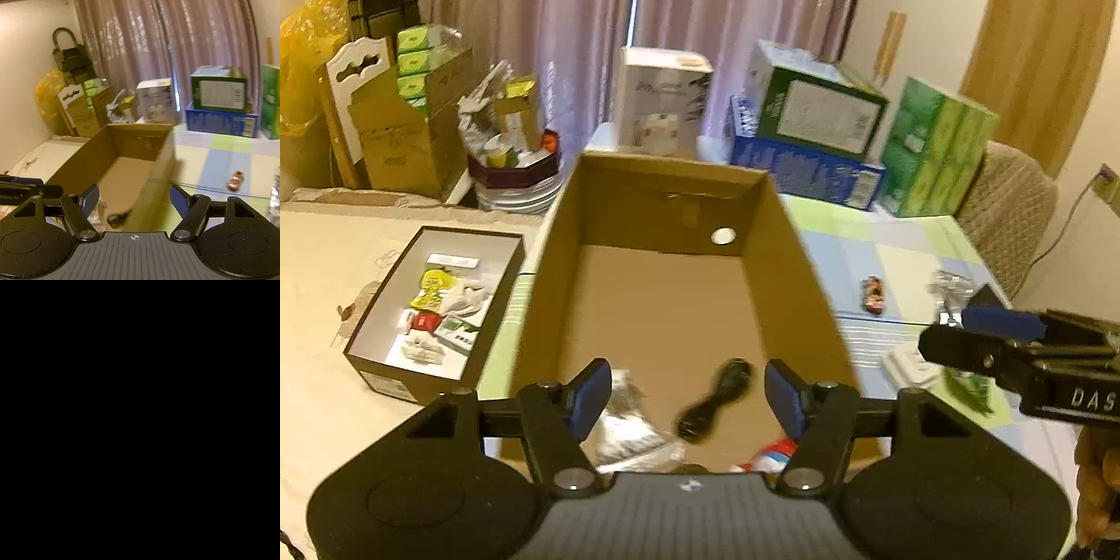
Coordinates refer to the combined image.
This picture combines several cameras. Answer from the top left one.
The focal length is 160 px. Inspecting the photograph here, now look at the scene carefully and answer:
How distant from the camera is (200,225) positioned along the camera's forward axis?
0.203 feet

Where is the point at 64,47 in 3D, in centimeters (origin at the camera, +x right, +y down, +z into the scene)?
(-89.6, -114.7, 156.8)

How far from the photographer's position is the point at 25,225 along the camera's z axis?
0.162 feet

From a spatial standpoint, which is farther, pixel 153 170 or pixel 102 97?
pixel 102 97

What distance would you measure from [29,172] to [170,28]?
1.78 meters

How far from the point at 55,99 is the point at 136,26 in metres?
1.08

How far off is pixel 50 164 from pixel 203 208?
1.30 metres

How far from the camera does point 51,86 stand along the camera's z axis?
4.311 feet

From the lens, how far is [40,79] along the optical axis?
4.539 ft

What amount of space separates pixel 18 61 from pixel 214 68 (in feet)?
5.47

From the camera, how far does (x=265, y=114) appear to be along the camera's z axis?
458 mm

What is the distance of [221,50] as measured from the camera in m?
1.15

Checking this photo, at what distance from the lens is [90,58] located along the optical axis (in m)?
1.84

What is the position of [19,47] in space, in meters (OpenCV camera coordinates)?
(-1.191, -0.957, 1.068)

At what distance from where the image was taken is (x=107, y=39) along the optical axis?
1.57 m

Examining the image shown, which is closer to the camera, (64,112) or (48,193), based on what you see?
(48,193)

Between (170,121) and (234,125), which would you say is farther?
(170,121)
